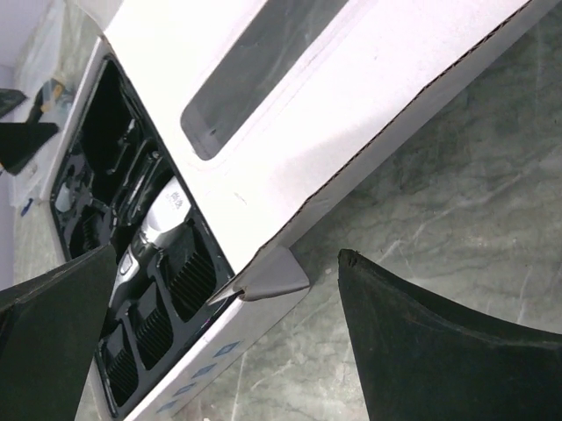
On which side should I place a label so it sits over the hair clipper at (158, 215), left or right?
Left
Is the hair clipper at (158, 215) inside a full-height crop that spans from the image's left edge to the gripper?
Yes
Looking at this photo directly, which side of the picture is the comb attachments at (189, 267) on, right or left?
Left
